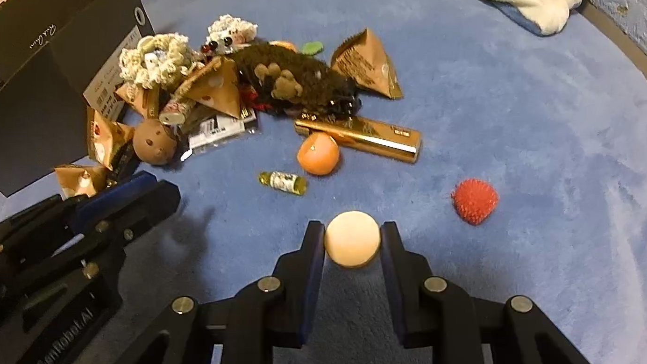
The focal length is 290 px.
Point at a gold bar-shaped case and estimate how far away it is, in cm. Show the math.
Location: (358, 133)
Endpoints: (297, 118), (420, 148)
Size in pixels = sqrt((420 - 297)^2 + (148 - 118)^2) = 127 px
Actual size ≈ 8.1 cm
Distance = focal length * actual size / size in pixels = 290 * 8.1 / 127 = 18.5 cm
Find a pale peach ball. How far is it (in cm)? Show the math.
Location: (352, 238)
Endpoints: (352, 210), (352, 268)
Size in pixels = 268 - 210 = 58 px
Actual size ≈ 2.4 cm
Distance = focal length * actual size / size in pixels = 290 * 2.4 / 58 = 12.0 cm
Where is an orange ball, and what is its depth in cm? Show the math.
Location: (317, 154)
Endpoints: (306, 171), (333, 138)
Size in pixels = sqrt((333 - 306)^2 + (171 - 138)^2) = 43 px
Actual size ≈ 2.5 cm
Distance = focal length * actual size / size in pixels = 290 * 2.5 / 43 = 16.9 cm
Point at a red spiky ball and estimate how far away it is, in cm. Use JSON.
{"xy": [475, 201], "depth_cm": 14.0}
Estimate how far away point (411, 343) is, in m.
0.064
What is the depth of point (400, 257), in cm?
9.3
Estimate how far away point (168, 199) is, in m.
0.124
